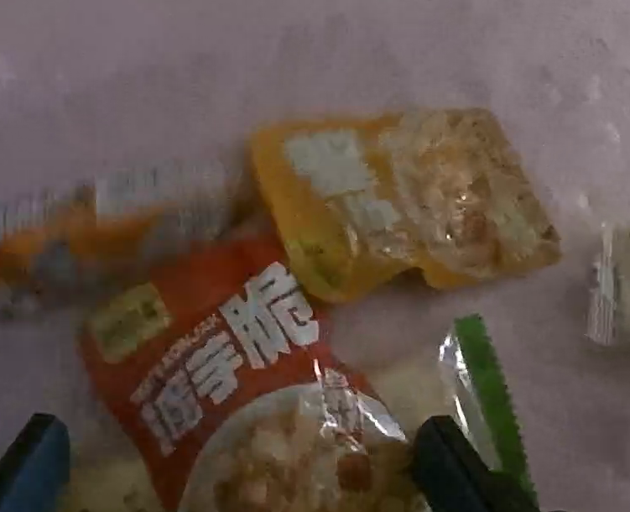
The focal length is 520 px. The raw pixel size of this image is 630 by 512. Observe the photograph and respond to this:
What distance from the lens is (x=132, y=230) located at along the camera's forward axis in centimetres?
13.4

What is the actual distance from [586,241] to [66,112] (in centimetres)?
17.8

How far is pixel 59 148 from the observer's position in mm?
141

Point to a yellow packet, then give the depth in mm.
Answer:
(407, 204), 149 mm

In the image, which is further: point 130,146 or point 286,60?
point 286,60

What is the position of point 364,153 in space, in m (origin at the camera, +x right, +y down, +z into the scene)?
(0.016, -0.031, 0.155)

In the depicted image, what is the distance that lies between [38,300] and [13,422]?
3.4 centimetres

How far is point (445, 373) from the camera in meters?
0.132

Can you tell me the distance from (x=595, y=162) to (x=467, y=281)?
84 mm

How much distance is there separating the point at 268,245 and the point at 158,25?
94 mm

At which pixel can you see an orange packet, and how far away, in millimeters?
(62, 246), 127 millimeters

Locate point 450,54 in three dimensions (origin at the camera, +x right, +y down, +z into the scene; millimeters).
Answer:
(53, -76, 180)

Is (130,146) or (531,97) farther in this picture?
(531,97)

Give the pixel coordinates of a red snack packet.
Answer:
[231,380]

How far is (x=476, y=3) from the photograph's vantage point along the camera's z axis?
0.195m

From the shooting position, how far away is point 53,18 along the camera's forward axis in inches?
6.28

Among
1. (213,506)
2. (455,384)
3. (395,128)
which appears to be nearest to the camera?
(213,506)

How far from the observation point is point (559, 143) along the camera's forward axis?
6.87 inches

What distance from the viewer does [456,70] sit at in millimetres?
177

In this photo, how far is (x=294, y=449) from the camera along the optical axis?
10.1 centimetres
